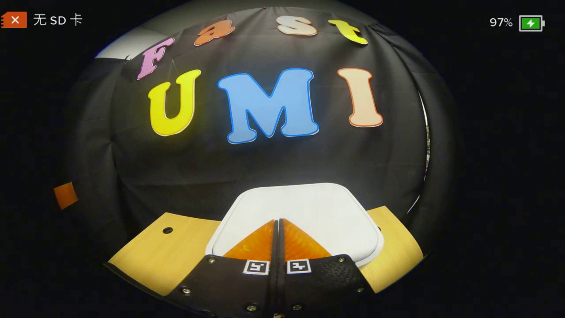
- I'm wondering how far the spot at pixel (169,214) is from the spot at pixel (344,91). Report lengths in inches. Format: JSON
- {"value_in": 40.5}
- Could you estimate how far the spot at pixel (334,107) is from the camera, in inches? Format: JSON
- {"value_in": 17.8}
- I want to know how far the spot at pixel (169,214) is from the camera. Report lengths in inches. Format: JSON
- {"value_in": 20.4}
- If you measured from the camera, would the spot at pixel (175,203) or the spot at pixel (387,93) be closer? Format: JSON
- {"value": "spot at pixel (387,93)"}
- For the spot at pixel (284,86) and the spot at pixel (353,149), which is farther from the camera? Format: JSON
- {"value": "spot at pixel (353,149)"}
